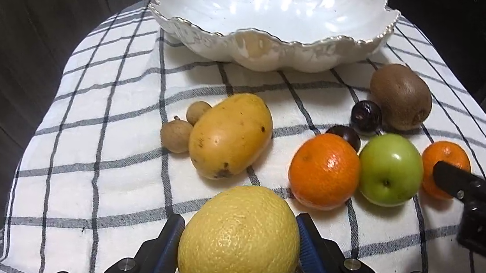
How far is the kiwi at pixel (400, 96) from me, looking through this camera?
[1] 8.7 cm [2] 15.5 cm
[2] 15.5 cm
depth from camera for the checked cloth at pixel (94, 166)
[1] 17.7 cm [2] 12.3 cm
[1] 17.7 cm
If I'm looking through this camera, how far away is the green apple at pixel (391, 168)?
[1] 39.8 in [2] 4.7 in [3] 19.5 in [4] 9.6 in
[2] 4.7 in
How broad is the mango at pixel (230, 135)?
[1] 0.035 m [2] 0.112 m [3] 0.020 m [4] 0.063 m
[4] 0.063 m
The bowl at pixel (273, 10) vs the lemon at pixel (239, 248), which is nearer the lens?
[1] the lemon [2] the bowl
[1] the lemon
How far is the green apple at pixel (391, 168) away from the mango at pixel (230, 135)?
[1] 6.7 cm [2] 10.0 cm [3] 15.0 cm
[2] 10.0 cm
